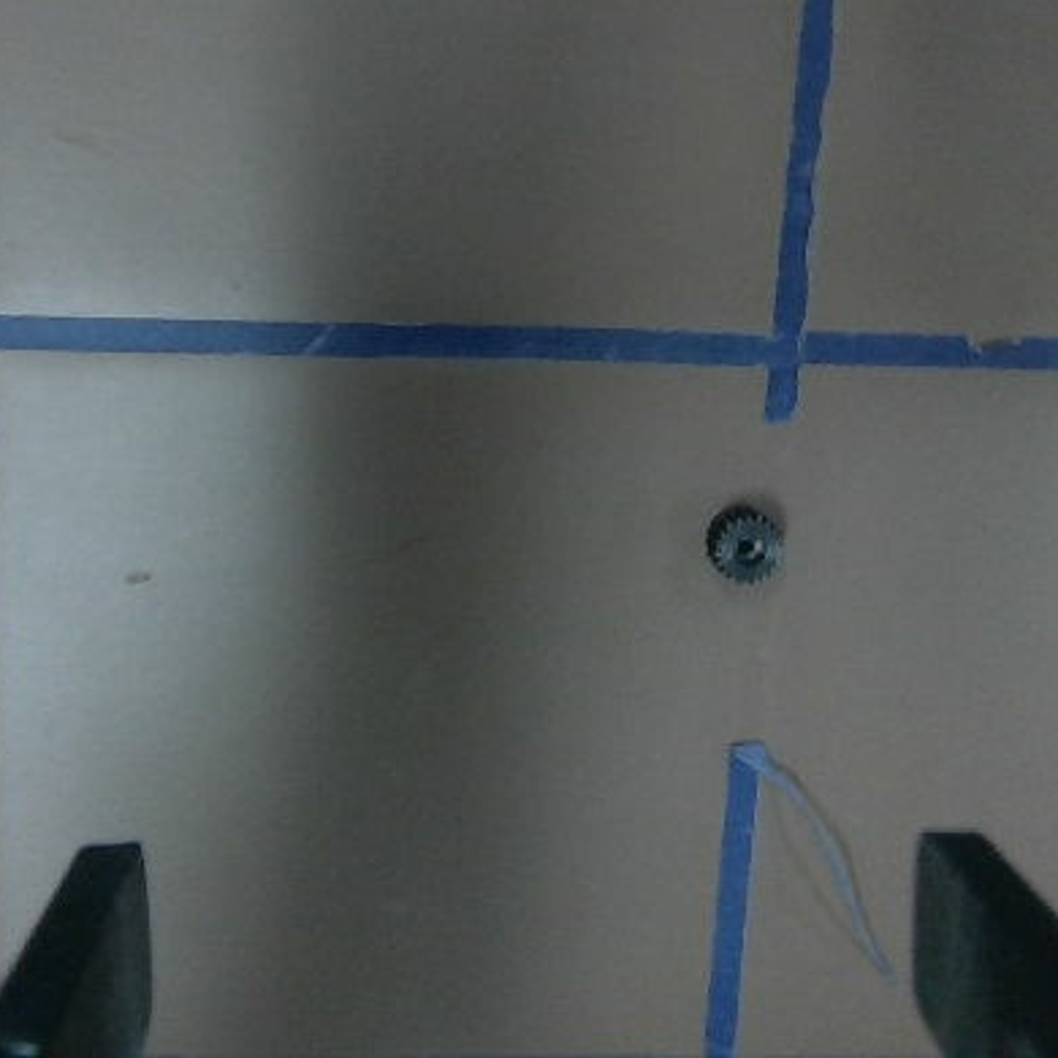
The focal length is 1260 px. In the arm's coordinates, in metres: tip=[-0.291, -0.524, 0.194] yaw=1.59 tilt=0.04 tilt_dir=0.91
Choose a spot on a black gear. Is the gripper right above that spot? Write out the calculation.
Black gear: at (747, 543)
Spot straight below the gripper: (449, 500)
Offset right in the image ≈ 0.091 m
Offset up in the image ≈ -0.016 m
Image right, in the arm's axes = (cos(yaw), sin(yaw)) = (cos(1.59), sin(1.59)) = (-0.019, 1.000)
Image up, in the arm's axes = (-sin(yaw), cos(yaw)) = (-1.000, -0.019)
Move = offset right × image right + offset up × image up = 0.091 × (-0.019, 1.000) + (-0.016) × (-1.000, -0.019) = (0.014, 0.091) m
New position = tip + move = (-0.291, -0.524) + (0.014, 0.091) = (-0.277, -0.433) m
Distance to move = √(0.014² + 0.091²) = 0.092 m
Lined up (within 0.02 m)? 0.092 ≥ 0.02, so no
